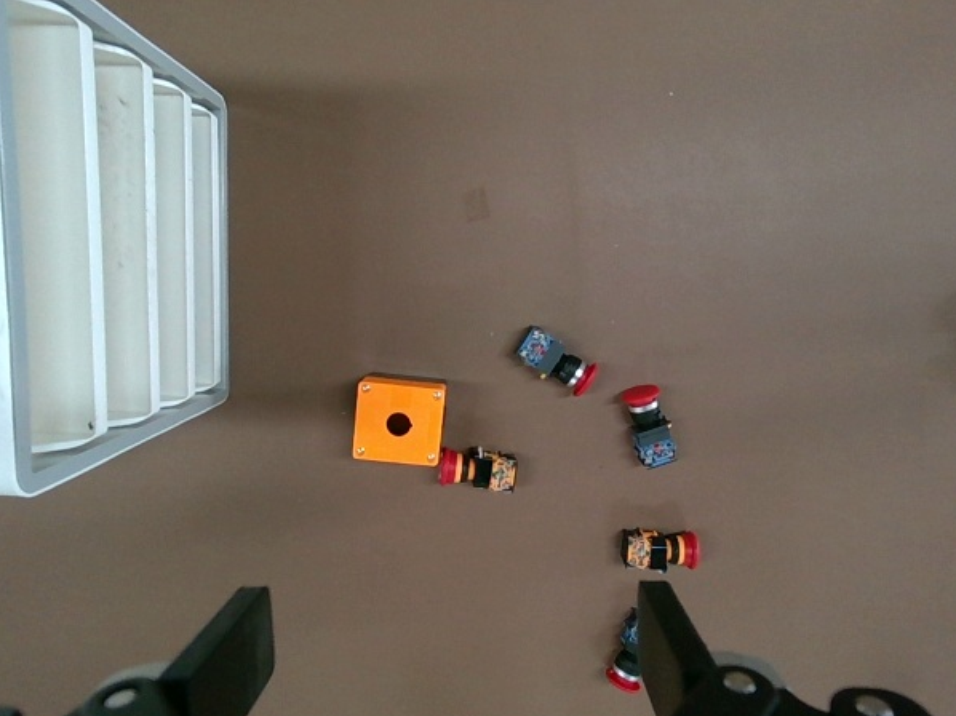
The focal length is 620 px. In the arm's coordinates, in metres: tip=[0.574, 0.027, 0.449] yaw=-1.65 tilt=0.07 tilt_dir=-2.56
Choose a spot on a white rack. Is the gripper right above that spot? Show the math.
White rack: at (88, 352)
Spot straight below the gripper: (467, 361)
Gap right in the picture: about -0.235 m
Gap up in the picture: about 0.044 m
Picture right, in the arm's axes = (cos(yaw), sin(yaw)) = (cos(-1.65), sin(-1.65)) = (-0.079, -0.997)
Picture up, in the arm's axes = (-sin(yaw), cos(yaw)) = (0.997, -0.079)
Move = gap right * picture right + gap up * picture up = -0.235 * (-0.079, -0.997) + 0.044 * (0.997, -0.079) = (0.062, 0.231) m
Target = tip + move = (0.574, 0.027) + (0.062, 0.231) = (0.636, 0.258) m
Length of the move = sqrt(0.062^2 + 0.231^2) = 0.239 m
Lined up (within 0.02 m)? 0.239 >= 0.02, so no
